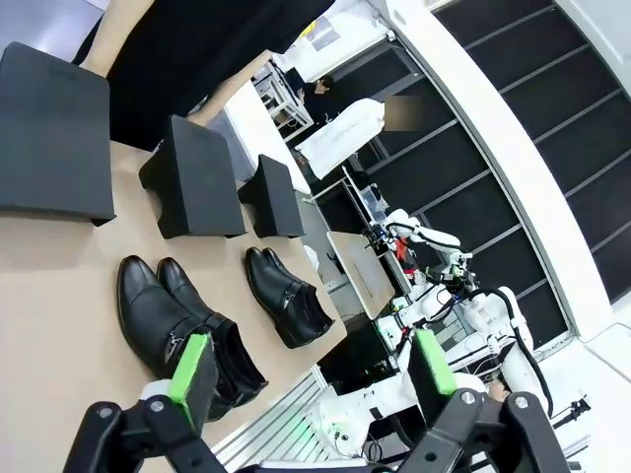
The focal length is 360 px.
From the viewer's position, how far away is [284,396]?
94.9cm

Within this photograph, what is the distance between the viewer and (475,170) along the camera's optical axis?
430.1cm

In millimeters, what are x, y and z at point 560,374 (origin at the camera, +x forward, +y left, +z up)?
(3029, -2650, -1436)

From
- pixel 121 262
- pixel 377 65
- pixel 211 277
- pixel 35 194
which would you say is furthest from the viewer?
pixel 377 65

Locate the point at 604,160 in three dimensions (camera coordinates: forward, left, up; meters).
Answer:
(3.264, -3.549, 1.002)

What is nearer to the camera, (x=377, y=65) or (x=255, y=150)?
(x=255, y=150)

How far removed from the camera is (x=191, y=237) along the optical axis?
722mm

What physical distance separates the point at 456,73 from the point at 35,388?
16.297 ft

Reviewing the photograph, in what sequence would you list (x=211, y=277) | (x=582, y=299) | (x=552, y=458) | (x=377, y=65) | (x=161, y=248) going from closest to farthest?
1. (x=552, y=458)
2. (x=161, y=248)
3. (x=211, y=277)
4. (x=582, y=299)
5. (x=377, y=65)

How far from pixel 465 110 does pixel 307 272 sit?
3.88m

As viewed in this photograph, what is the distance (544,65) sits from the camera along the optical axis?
351.8 centimetres

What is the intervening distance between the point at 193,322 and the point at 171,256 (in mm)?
212

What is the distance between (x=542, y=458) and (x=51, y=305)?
0.49 meters

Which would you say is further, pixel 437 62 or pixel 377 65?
pixel 377 65

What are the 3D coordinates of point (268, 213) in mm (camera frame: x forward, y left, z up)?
(1005, 131, 81)

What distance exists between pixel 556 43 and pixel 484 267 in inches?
126.55

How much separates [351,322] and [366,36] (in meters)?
4.03

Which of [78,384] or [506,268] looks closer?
[78,384]

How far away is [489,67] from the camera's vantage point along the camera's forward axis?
385.2cm

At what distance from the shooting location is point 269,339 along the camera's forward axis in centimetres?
78.6

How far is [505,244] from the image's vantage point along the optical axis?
4.15 metres

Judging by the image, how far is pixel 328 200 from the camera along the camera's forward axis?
192.40 inches

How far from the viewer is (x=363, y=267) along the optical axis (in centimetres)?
247.5
